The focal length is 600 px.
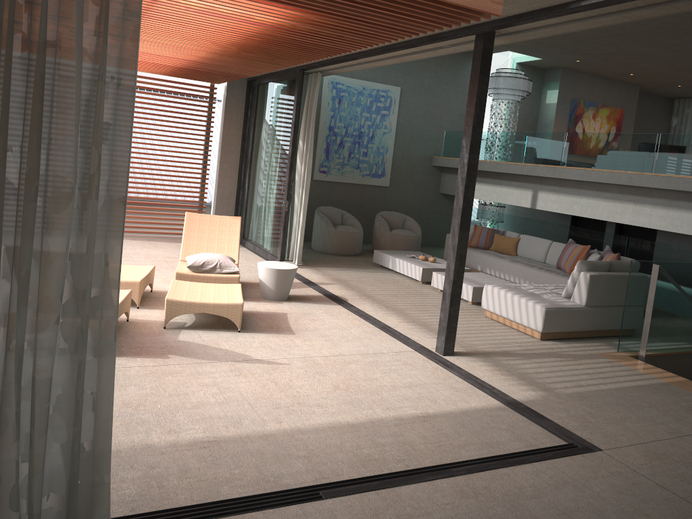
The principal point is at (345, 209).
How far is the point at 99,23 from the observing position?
215cm

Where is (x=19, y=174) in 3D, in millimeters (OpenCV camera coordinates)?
(-1112, -118, 2037)

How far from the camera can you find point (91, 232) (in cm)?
216

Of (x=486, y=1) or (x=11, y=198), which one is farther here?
(x=486, y=1)

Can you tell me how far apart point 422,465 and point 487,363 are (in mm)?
2105

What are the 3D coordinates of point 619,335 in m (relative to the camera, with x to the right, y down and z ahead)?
(3.17, 1.46, 6.92)

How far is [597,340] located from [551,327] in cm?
70

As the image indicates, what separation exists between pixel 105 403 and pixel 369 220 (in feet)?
33.4

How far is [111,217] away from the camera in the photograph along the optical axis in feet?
7.24

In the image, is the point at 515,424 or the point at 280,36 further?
the point at 280,36

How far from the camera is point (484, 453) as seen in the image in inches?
145

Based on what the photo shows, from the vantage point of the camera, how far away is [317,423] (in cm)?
384

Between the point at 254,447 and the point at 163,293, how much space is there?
11.7 ft

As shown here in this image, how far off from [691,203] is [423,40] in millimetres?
4709

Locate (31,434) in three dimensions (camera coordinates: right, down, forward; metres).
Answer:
(-1.15, 0.82, 2.18)

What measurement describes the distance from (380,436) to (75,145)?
261 centimetres

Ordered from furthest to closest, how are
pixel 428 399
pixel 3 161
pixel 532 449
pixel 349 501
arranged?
1. pixel 428 399
2. pixel 532 449
3. pixel 349 501
4. pixel 3 161

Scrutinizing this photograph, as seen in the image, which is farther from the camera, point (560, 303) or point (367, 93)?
point (367, 93)

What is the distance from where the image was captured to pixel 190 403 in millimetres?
3927

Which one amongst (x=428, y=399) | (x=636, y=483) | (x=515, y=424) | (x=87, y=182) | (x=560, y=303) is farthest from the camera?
(x=560, y=303)

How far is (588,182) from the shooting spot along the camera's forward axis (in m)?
9.51

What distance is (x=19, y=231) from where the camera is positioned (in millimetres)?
2054

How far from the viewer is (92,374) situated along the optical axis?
92.0 inches
